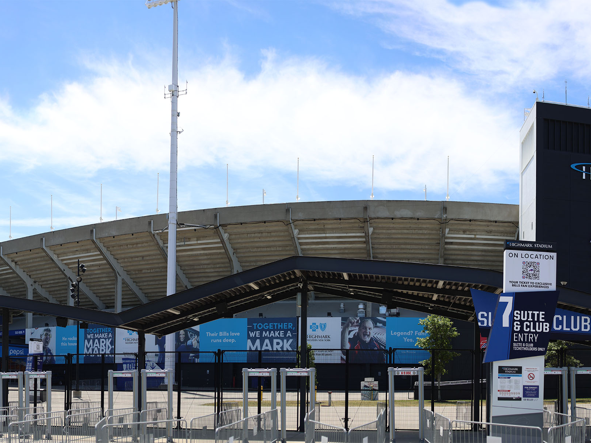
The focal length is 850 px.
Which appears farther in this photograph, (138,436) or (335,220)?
(335,220)

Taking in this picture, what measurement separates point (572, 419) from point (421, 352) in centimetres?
2611

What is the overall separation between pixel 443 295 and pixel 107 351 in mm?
42905

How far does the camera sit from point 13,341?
66.8 m

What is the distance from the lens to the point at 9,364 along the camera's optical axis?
2039 inches

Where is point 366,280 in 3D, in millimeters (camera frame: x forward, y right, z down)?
(20814, 1734, 1455)

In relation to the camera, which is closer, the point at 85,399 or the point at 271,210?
the point at 85,399

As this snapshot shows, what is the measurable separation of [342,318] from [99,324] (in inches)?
1144

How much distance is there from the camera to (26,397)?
974 inches

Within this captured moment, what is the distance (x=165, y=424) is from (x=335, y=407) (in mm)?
15247

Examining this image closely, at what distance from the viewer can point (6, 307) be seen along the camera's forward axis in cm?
2557

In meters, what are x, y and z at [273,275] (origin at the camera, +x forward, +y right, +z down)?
(19.94, -0.49, 1.25)

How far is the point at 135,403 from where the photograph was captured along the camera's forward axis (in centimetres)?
2280

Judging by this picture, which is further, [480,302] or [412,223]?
[412,223]

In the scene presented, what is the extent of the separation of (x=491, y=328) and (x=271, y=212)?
33.8 meters

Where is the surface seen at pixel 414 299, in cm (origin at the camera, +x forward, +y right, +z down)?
(2267, 319, 211)

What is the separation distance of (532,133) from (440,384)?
65.6 ft

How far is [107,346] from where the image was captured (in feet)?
195

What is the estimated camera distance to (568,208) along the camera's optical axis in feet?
140

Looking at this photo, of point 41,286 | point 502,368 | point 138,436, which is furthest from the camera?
point 41,286

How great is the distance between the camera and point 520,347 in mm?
16199

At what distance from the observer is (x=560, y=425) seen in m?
15.3

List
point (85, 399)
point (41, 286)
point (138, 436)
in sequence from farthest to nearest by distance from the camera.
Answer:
point (41, 286) > point (85, 399) > point (138, 436)
